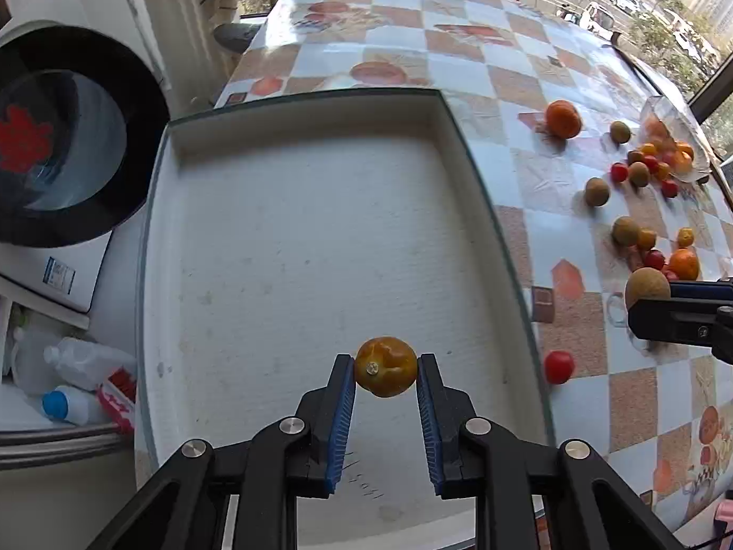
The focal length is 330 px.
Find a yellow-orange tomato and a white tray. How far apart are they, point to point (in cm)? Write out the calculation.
Yellow-orange tomato: at (386, 366), depth ≈ 11.2 cm
White tray: at (299, 215), depth ≈ 20.0 cm
Offset across the image ≈ 9.0 cm
Depth offset = 20.0 - 11.2 = 8.8 cm
Total distance = √(offset across the image² + depth offset²) = √(9.0² + 8.8²) = 12.6 cm
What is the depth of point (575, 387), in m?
0.189
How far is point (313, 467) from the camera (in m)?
0.068
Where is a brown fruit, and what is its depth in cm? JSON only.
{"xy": [646, 287], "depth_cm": 11.2}
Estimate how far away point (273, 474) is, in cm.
6.0
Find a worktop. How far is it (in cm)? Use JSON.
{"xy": [489, 45], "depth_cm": 30.5}
